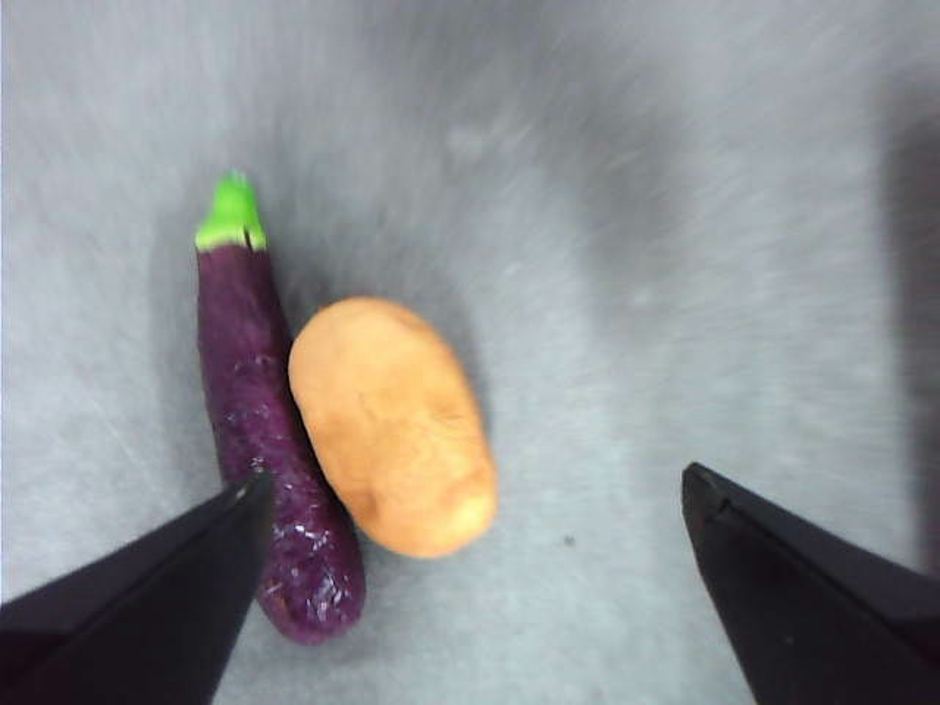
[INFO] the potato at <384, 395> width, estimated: 6cm.
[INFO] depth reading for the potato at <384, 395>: 22cm.
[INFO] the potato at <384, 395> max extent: 9cm.
